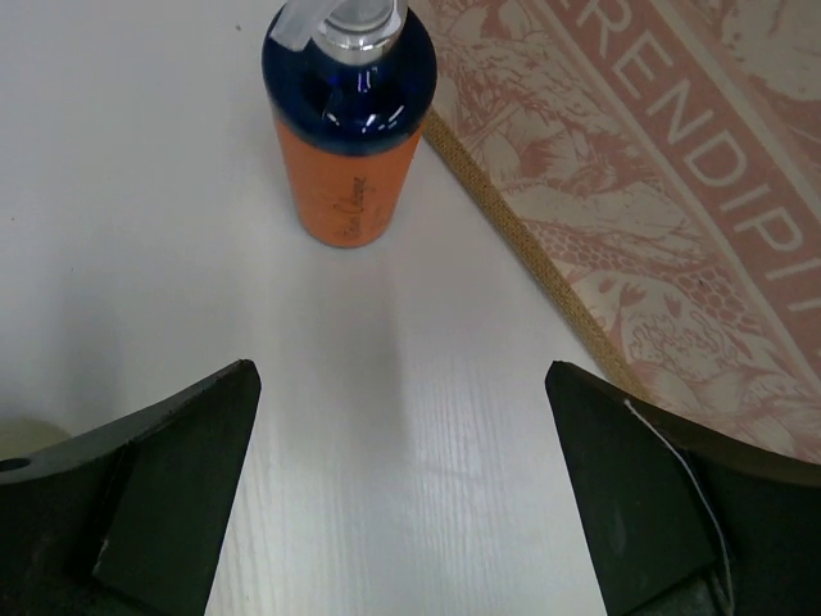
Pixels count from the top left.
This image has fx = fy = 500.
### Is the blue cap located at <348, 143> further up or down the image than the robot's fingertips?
Up

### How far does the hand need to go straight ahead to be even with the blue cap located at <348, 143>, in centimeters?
5.9 centimeters

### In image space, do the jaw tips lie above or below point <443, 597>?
Above

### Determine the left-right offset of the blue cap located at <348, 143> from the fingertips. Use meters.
Left 0.019 meters

